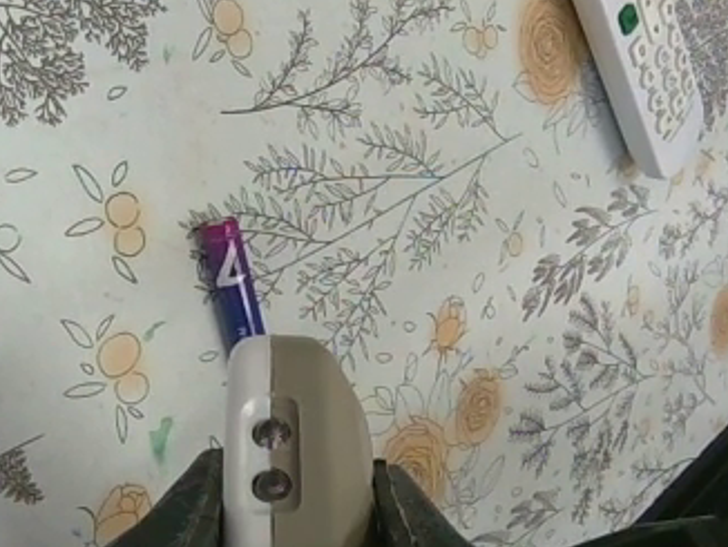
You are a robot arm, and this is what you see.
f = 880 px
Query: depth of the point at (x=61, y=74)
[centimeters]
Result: 20.7 centimeters
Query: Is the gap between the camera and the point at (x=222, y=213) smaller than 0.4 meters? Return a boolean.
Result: true
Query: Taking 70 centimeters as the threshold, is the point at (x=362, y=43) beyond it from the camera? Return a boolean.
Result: false
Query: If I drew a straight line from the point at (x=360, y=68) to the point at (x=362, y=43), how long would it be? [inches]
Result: 0.3 inches
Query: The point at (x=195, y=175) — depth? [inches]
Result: 9.3 inches
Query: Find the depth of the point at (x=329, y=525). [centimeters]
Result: 11.3 centimeters
